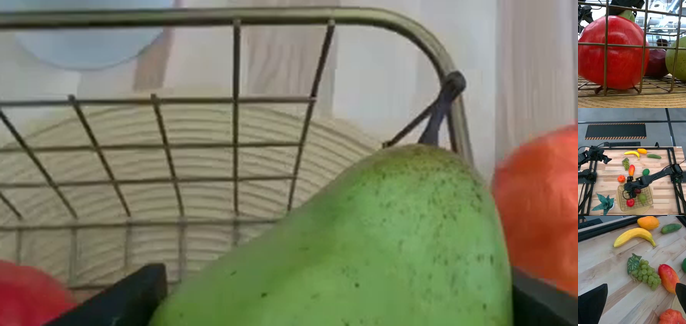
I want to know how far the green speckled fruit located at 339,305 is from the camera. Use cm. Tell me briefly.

I'd say 6.8 centimetres.

